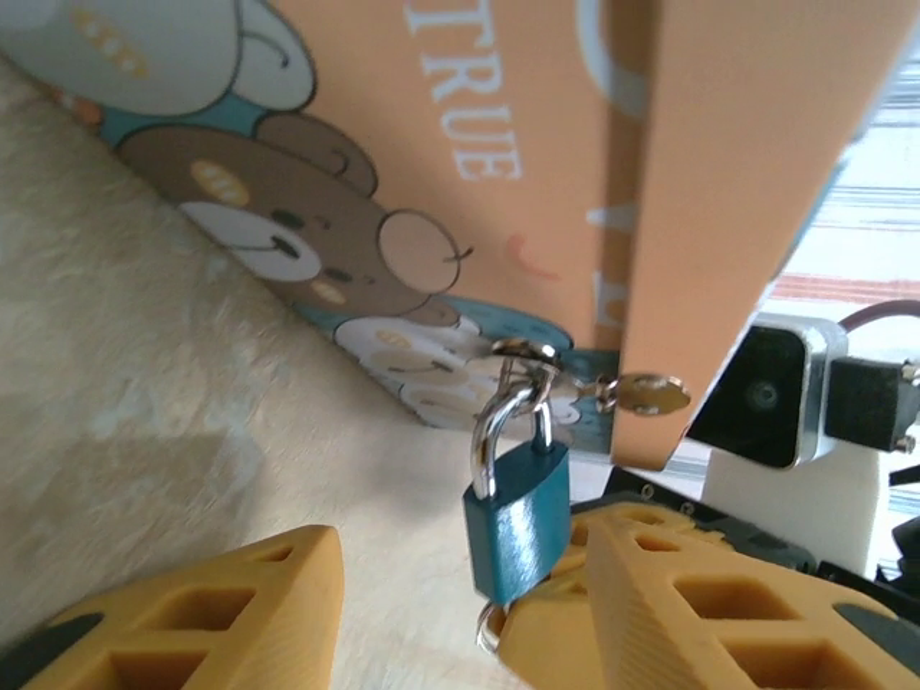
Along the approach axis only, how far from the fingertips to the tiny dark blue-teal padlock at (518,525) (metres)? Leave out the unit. 0.007
